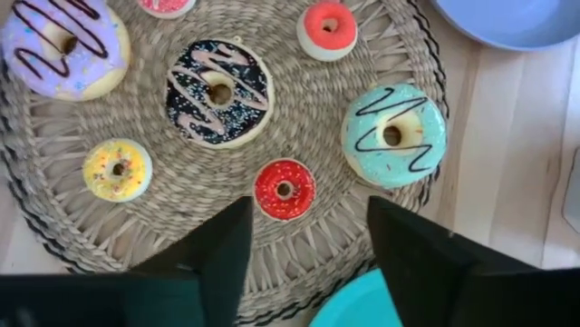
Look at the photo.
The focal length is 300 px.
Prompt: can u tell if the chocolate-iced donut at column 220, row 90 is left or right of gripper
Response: left

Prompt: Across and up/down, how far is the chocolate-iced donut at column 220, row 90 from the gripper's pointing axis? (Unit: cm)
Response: left 6.4 cm; up 2.7 cm

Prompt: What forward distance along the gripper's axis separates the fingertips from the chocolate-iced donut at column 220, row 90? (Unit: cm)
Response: approximately 13.9 cm

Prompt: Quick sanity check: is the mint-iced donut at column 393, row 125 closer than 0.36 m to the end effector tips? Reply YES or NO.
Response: YES

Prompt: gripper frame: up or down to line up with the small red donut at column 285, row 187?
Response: down

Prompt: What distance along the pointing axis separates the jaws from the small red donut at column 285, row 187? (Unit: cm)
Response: approximately 12.3 cm

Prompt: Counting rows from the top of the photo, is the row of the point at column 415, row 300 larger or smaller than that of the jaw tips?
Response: larger

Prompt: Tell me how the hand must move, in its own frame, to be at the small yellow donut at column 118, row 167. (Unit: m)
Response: left 0.143 m; down 0.029 m; forward 0.116 m

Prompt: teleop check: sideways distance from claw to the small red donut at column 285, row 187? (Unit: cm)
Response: left 1.4 cm

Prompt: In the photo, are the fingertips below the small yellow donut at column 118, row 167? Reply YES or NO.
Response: YES

